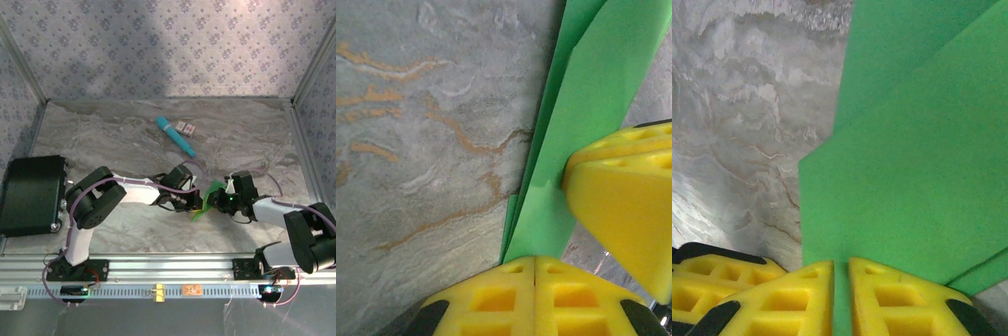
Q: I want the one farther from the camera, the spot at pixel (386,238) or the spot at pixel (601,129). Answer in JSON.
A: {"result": "spot at pixel (601,129)"}
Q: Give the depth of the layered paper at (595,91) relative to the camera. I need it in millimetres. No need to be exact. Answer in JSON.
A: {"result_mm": 91}
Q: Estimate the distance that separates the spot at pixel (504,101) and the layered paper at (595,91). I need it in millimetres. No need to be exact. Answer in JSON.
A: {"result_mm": 38}
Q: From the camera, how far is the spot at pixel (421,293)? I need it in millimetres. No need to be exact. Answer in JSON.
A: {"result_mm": 68}
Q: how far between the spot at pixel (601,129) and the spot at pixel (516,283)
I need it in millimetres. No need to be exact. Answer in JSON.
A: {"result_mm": 62}
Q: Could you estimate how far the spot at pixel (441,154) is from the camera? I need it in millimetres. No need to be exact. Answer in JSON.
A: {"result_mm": 62}
